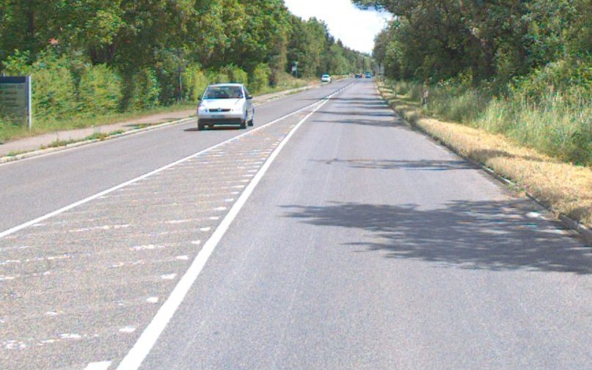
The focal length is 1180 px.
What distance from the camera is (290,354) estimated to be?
22.6ft

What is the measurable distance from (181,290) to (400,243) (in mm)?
3197

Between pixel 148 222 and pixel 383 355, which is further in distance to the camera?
pixel 148 222

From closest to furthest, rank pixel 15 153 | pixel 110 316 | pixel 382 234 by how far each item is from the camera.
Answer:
pixel 110 316
pixel 382 234
pixel 15 153

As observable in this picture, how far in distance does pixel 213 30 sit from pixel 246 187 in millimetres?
46299

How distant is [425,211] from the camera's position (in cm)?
1446

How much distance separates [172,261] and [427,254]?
2.30 metres

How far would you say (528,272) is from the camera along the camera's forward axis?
9850mm

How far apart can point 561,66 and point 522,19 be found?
5818mm

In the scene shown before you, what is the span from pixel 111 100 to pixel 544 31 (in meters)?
19.1

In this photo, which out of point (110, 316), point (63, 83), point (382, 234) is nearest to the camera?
point (110, 316)

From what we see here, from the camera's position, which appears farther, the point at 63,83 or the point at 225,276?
the point at 63,83

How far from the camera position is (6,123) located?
35.7 metres

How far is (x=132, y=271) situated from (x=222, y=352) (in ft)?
9.70

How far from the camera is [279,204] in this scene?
15.1 metres

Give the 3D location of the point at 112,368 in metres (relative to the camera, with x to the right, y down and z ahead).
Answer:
(-0.97, 0.92, 6.47)

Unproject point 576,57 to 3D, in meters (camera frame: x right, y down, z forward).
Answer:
(7.98, -3.45, 33.15)

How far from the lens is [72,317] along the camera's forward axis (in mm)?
7964

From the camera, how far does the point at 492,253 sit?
1092 cm

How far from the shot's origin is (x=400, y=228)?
41.5 feet

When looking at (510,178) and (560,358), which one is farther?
(510,178)

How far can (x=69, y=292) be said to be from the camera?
8803 mm

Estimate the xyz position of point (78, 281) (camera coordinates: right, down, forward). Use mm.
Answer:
(-1649, 697, 9246)
